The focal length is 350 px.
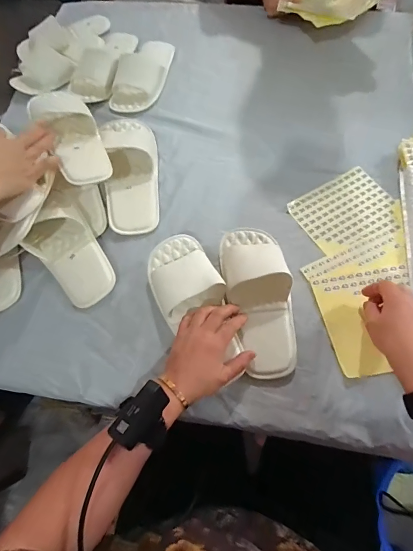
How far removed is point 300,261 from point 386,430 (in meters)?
0.26

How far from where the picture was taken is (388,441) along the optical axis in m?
0.45

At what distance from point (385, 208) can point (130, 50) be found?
665 mm

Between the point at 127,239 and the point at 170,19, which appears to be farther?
the point at 170,19

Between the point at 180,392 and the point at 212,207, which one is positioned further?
the point at 212,207

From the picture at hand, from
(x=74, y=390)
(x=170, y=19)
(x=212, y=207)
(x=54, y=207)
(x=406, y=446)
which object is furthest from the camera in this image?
(x=170, y=19)

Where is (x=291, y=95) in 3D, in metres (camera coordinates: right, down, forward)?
(0.177, -0.375, 0.729)

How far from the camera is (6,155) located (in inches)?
19.74

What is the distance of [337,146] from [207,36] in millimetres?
431

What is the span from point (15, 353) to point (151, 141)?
0.45m

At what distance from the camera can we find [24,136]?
1.730 ft

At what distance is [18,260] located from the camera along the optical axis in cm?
58.8

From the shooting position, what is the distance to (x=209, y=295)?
512 mm

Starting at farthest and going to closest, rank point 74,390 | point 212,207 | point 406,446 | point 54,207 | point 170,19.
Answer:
point 170,19
point 212,207
point 54,207
point 74,390
point 406,446

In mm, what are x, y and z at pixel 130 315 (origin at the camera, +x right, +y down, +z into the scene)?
(-116, 61, 530)

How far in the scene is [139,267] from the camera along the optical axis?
0.56 metres

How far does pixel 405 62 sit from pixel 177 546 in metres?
0.95

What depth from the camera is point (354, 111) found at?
2.283 ft

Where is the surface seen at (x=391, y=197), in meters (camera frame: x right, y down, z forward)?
(0.322, -0.135, 0.608)

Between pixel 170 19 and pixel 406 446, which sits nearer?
pixel 406 446

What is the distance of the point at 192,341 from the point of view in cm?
46.9

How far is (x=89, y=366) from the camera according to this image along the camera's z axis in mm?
513

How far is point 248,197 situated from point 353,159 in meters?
0.21
